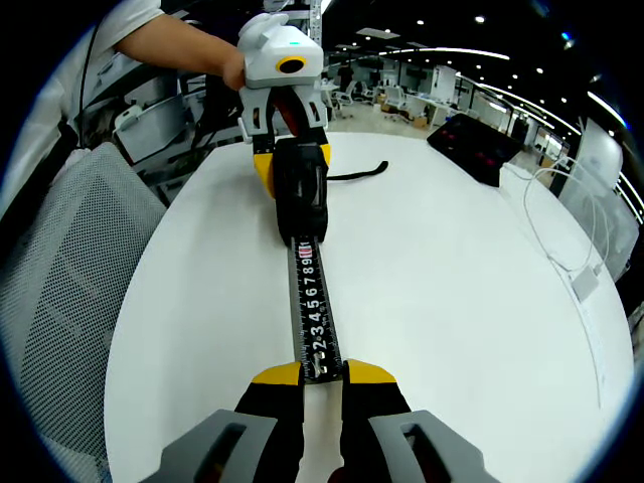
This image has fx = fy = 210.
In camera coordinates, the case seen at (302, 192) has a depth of 17.2 centimetres.
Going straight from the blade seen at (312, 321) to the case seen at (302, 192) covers 10.4 centimetres.
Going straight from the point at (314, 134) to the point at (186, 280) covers 20.3 centimetres.
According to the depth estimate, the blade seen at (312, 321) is 13.1 centimetres from the camera.
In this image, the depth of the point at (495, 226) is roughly 22.9 centimetres.
